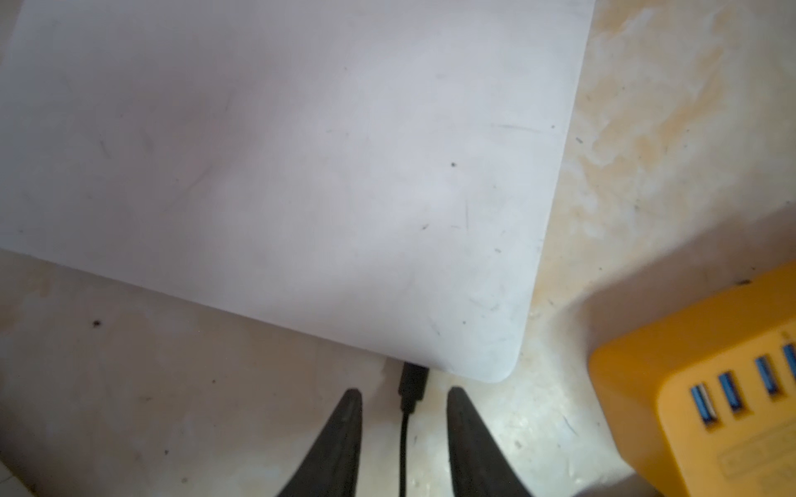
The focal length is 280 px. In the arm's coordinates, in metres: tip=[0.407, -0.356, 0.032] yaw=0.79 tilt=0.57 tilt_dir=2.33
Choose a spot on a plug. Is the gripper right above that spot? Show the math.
Plug: pixel (413, 382)
Going straight down, the gripper lands at: (400, 392)
Gap right in the picture ~ 0.005 m
Gap up in the picture ~ 0.004 m
Picture right, in the arm's axes = (cos(yaw), sin(yaw)) = (cos(0.79), sin(0.79)) = (0.704, 0.710)
Picture up, in the arm's axes = (-sin(yaw), cos(yaw)) = (-0.710, 0.704)
Move = gap right * picture right + gap up * picture up = 0.005 * (0.704, 0.710) + 0.004 * (-0.710, 0.704) = (0.001, 0.006) m
New position = tip + move = (0.407, -0.356) + (0.001, 0.006) = (0.408, -0.350) m
Distance to move = sqrt(0.001**2 + 0.006**2) = 0.006 m
Lined up (within 0.02 m)? 0.006 < 0.02, so yes
